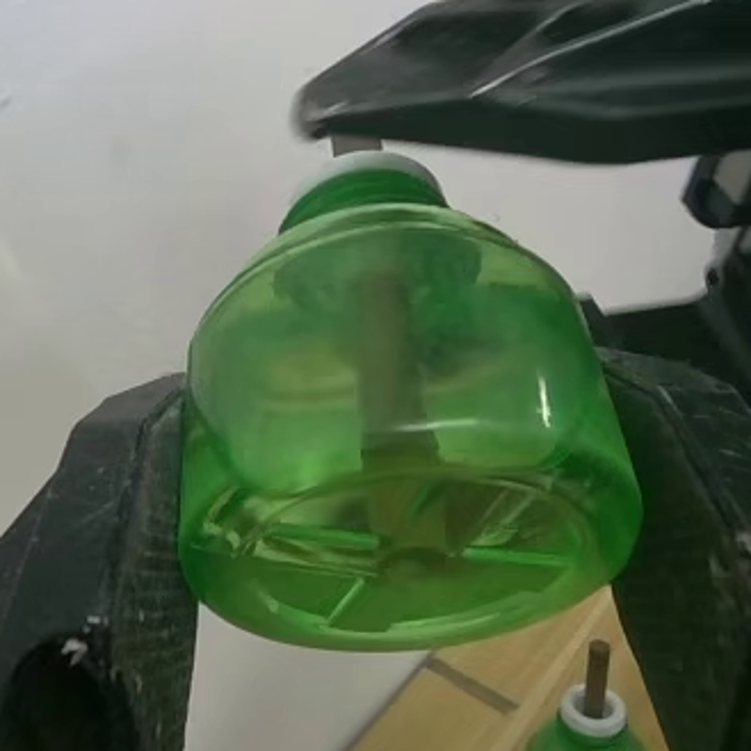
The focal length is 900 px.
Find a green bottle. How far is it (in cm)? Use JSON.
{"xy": [396, 480], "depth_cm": 7.4}
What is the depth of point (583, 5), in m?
0.092
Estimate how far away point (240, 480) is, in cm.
7.7
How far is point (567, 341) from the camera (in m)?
0.083
